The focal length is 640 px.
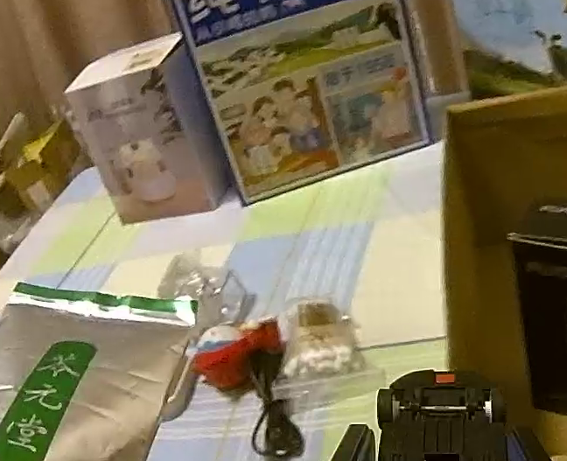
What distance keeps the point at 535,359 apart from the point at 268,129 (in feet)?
1.399

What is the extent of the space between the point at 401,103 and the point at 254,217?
20.0 cm

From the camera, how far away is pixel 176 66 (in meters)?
0.693

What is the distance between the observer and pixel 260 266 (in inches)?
24.66

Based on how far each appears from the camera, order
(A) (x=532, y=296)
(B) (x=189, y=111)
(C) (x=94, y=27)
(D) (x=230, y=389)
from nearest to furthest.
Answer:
1. (A) (x=532, y=296)
2. (D) (x=230, y=389)
3. (B) (x=189, y=111)
4. (C) (x=94, y=27)

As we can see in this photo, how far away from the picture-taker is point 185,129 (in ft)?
2.314

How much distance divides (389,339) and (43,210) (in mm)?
1088

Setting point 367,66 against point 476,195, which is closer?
point 476,195

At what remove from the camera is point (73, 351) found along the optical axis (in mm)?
225

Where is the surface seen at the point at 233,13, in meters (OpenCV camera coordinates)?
(-0.057, -0.216, 0.636)

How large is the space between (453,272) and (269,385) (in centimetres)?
18.0

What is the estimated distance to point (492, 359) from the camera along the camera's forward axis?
418 millimetres

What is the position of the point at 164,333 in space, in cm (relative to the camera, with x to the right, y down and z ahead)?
(-4.5, 3.7, 24.1)

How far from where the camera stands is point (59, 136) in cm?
139.4

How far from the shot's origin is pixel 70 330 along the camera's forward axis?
234 millimetres

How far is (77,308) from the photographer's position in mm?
245

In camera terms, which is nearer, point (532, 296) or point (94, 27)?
point (532, 296)

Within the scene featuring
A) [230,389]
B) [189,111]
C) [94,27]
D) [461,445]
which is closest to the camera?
[461,445]

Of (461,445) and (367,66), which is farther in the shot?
(367,66)

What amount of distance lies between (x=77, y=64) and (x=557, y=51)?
158.2cm

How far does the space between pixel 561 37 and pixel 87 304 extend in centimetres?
55.7

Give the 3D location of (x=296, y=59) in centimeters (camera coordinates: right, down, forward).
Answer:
(0.8, -17.6, 66.4)

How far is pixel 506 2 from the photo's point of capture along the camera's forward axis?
0.661 m
